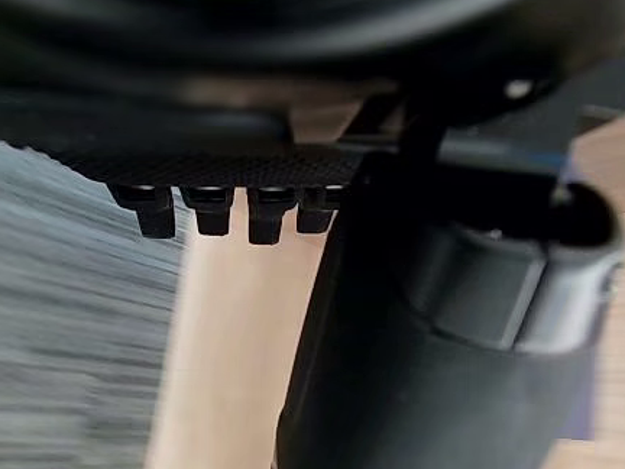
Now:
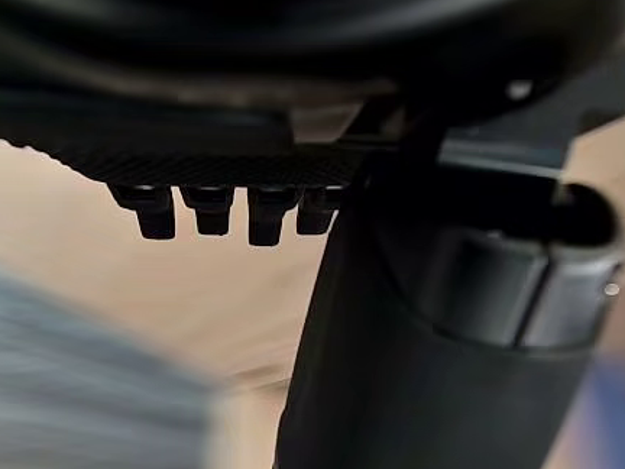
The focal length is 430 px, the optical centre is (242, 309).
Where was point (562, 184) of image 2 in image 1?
on the gripper
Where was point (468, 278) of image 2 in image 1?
on the gripper
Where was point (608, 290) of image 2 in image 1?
on the gripper
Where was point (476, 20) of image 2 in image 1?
on the gripper
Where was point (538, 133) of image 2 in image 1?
on the gripper
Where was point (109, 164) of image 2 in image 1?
on the gripper
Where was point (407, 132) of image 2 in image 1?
on the gripper
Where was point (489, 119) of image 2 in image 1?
on the gripper
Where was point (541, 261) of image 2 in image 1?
on the gripper
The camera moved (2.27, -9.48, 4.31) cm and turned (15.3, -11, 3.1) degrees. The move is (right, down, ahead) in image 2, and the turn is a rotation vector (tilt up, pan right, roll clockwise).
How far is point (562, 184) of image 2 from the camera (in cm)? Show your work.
Match in image 1: it moves with the camera, so can't triangulate
Depth ≈ 4.8 cm
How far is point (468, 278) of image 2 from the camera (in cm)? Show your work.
Match in image 1: it moves with the camera, so can't triangulate
Depth ≈ 4.2 cm
